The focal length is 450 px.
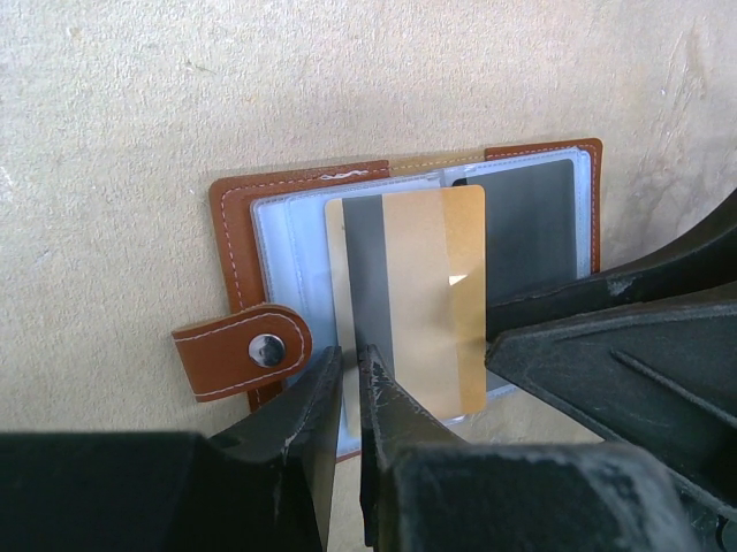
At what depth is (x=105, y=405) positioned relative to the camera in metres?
0.126

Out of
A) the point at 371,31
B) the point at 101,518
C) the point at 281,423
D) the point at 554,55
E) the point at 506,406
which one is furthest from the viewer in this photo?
the point at 506,406

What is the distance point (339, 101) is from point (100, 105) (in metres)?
0.066

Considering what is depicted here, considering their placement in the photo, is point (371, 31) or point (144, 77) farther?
point (371, 31)

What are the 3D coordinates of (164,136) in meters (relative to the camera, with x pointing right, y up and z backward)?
(-0.057, 0.039, -0.121)

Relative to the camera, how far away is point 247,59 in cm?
12.7

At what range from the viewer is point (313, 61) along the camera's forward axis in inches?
5.34

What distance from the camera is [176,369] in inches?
5.25

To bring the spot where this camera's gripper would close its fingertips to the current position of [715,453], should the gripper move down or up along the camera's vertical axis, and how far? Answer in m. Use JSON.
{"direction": "down", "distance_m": 0.027}

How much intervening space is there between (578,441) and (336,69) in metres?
0.135

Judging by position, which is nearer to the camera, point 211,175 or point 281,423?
point 281,423

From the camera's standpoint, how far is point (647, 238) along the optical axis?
22.6cm

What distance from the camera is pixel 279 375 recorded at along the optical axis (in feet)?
0.437

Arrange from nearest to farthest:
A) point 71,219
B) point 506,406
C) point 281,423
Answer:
point 281,423
point 71,219
point 506,406

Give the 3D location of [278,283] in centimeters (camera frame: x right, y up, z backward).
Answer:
(-2.9, -0.1, -13.7)

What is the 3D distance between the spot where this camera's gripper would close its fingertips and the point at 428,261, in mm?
41

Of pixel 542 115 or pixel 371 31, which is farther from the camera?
pixel 542 115

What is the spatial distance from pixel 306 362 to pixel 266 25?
0.099 meters

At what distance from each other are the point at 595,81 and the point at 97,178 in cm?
19.2

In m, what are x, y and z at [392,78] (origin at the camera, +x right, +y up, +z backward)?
(0.006, 0.067, -0.148)

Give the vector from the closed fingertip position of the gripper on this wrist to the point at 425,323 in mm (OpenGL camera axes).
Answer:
(26, 10, -7)

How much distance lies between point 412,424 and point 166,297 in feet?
0.277

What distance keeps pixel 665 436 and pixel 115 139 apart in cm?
17.7

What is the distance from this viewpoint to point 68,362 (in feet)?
0.394

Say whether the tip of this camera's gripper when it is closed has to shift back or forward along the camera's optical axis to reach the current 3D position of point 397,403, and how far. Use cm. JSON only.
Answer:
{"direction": "back", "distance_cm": 5.5}

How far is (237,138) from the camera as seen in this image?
130mm

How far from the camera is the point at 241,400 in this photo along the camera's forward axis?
0.144 m
